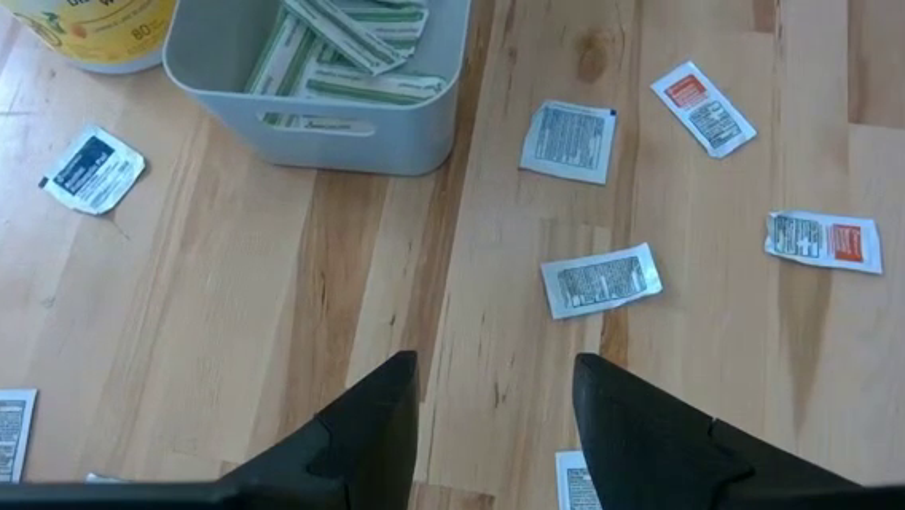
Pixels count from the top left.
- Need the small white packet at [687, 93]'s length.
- 6.1 cm
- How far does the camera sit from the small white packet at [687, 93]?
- 31.2 cm
